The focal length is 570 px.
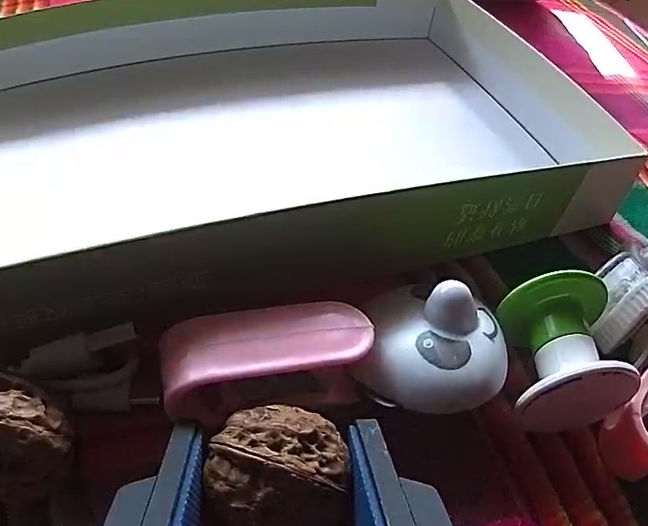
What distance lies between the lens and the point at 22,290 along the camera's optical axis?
11.3 cm

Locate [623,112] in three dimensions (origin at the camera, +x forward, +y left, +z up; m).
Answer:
(0.280, -0.169, 0.085)

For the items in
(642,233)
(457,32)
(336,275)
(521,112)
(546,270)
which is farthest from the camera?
(457,32)

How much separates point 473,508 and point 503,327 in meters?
0.047

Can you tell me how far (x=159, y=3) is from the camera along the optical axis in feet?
0.708

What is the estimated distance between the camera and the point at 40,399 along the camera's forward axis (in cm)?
10.5

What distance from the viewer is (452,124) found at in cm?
23.0

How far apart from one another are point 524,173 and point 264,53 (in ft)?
0.474

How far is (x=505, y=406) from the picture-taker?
14.4 centimetres

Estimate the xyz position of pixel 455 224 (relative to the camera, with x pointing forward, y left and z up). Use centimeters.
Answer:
(15.9, -3.8, 1.1)

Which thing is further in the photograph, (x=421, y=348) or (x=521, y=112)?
(x=521, y=112)

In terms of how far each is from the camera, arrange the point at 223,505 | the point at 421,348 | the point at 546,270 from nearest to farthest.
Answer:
the point at 223,505
the point at 421,348
the point at 546,270

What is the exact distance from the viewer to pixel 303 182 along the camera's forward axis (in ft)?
0.628

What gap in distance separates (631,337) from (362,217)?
91 millimetres

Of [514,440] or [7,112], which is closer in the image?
[514,440]

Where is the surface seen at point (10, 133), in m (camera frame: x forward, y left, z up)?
(0.191, 0.119, 0.052)

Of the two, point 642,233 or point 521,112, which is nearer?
point 642,233

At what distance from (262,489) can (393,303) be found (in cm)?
5.8

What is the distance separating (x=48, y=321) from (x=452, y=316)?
3.77 inches

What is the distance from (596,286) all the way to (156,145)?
0.497ft

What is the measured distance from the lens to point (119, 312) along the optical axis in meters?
0.131

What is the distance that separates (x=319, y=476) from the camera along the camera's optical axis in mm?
102

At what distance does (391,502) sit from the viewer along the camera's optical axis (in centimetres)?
8.8
